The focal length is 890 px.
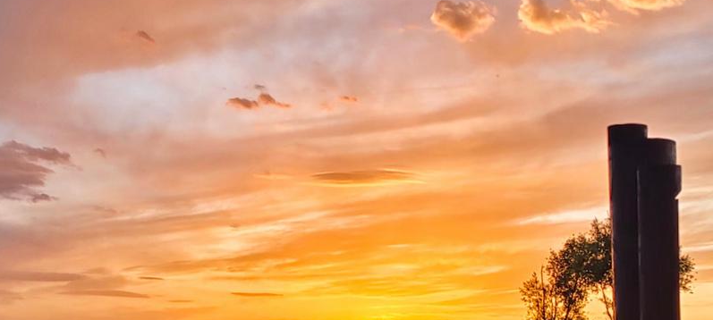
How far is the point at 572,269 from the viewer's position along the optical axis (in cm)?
6296

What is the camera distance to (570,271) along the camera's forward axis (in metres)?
63.5

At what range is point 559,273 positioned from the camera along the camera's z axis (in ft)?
213

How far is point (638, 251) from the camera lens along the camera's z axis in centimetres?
730

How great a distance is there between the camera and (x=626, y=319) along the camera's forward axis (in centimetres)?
741

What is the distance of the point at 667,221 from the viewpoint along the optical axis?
7054mm

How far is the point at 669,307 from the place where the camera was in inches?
275

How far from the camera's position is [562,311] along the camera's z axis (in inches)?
2594
